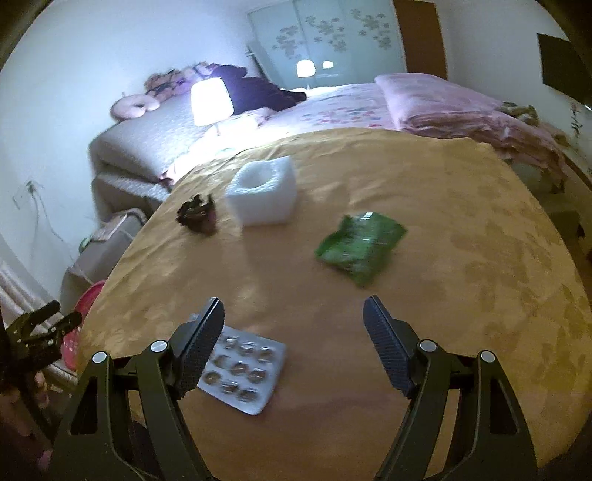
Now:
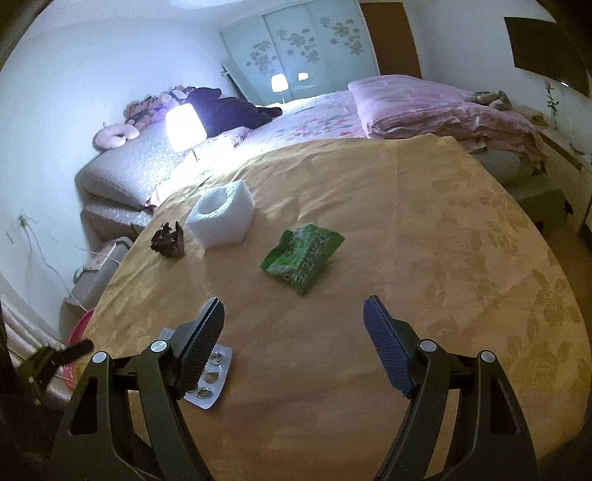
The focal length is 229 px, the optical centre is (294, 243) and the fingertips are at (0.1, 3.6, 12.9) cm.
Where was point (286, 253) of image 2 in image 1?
[344, 240]
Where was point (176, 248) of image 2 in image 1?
[207, 224]
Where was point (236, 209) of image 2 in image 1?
[284, 186]
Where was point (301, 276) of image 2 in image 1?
[367, 267]
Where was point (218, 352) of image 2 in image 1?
[269, 347]
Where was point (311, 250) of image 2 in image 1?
[377, 240]
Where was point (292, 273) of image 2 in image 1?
[355, 262]
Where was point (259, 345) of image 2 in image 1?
[315, 341]
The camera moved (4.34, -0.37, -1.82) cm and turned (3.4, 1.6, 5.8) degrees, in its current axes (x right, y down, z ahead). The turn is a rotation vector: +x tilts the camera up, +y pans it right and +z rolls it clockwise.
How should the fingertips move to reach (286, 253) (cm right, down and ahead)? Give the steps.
In image 1: (344, 240)
Lens distortion: small
Corrected for the turn = (344, 240) rotated by (-3.4, -1.6, -5.8) degrees = (337, 249)
Shift in x = 337 − 286 = 51 px
Pixels from centre = 337 − 294 = 43 px
Depth = (focal length × move right − pixels from centre × move ahead) / shift = (229 × 4.34 − 43 × (-1.82)) / 51 = (993.86 − (-78.26)) / 51 = 1072.12 / 51 = 21.0 cm
Right of the camera = (x − centre x) × depth / focal length = (286 − 294) × 21.0 / 229 = -0.7 cm
Down from the camera = (y − centre y) × depth / focal length = (253 − 243) × 21.0 / 229 = 0.9 cm
From the fingertips = (right, down, depth) − fingertips = (-0.7, 0.9, 21.0) − (0.1, 3.6, 12.9) = (-0.8, -2.7, 8.1) cm
Between the fingers? no
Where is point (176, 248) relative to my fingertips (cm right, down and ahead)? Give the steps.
In image 1: (207, 224)
Lens distortion: too large to triangulate
Depth ≈ 26.7 cm
Right of the camera ≈ -15.2 cm
Down from the camera ≈ 0.7 cm
From the fingertips = (right, down, depth) − fingertips = (-15.2, 0.7, 26.7) − (0.1, 3.6, 12.9) = (-15.3, -2.9, 13.8) cm
Between the fingers? no
